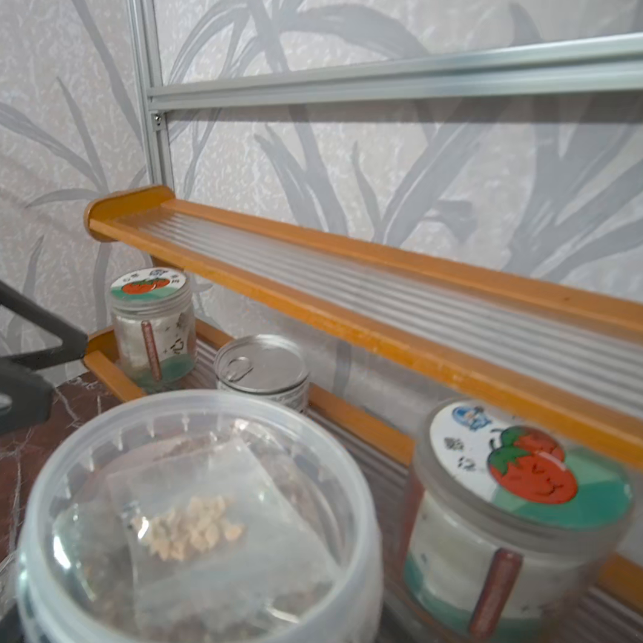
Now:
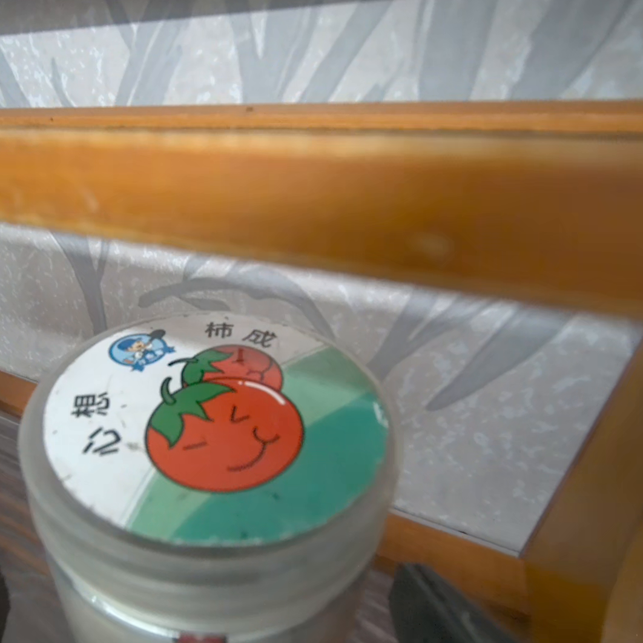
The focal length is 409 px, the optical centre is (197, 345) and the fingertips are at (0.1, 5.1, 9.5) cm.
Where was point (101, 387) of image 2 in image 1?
[456, 435]
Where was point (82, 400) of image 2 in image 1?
[448, 440]
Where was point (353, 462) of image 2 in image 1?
[606, 507]
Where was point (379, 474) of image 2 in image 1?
[621, 517]
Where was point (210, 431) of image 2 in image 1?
[522, 473]
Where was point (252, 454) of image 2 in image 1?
[547, 489]
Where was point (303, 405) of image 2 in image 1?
[576, 473]
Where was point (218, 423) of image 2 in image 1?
[526, 471]
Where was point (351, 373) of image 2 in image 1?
[608, 463]
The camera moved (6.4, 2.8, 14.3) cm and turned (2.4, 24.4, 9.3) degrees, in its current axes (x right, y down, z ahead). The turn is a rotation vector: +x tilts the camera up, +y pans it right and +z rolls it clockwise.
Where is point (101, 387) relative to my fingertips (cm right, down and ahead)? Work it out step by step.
Match in image 1: (456, 435)
Lens distortion: small
Without the rotation = (456, 435) rotated by (-2.4, -24.4, -9.3) degrees = (266, 414)
Shift in x = 266 - 101 = 165 px
Pixels from centre = 266 - 197 = 69 px
Depth = (focal length * move right - pixels from centre * move ahead) / shift = (409 * 6.4 - 69 * 14.3) / 165 = (2617.6 - 986.7) / 165 = 1630.9 / 165 = 9.9 cm
Right of the camera = (x - centre x) * depth / focal length = (101 - 197) * 9.9 / 409 = -2.3 cm
Down from the camera = (y - centre y) * depth / focal length = (387 - 345) * 9.9 / 409 = 1.0 cm
From the fingertips = (right, down, depth) - fingertips = (-2.3, 1.0, 9.9) - (0.1, 5.1, 9.5) = (-2.4, -4.1, 0.4) cm
If I closed now, would that point be between the fingertips? no
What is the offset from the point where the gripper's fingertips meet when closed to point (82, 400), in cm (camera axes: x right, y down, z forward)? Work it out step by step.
Match in image 1: (448, 440)
Lens distortion: small
Without the rotation = (448, 440) rotated by (-2.4, -24.4, -9.3) degrees = (261, 420)
Shift in x = 261 - 82 = 179 px
Pixels from centre = 261 - 197 = 64 px
Depth = (focal length * move right - pixels from centre * move ahead) / shift = (409 * 6.4 - 64 * 14.3) / 179 = (2617.6 - 915.2) / 179 = 1702.4 / 179 = 9.5 cm
Right of the camera = (x - centre x) * depth / focal length = (82 - 197) * 9.5 / 409 = -2.7 cm
Down from the camera = (y - centre y) * depth / focal length = (400 - 345) * 9.5 / 409 = 1.3 cm
From the fingertips = (right, down, depth) - fingertips = (-2.7, 1.3, 9.5) - (0.1, 5.1, 9.5) = (-2.8, -3.8, 0.0) cm
If I closed now, would that point be between the fingertips? no
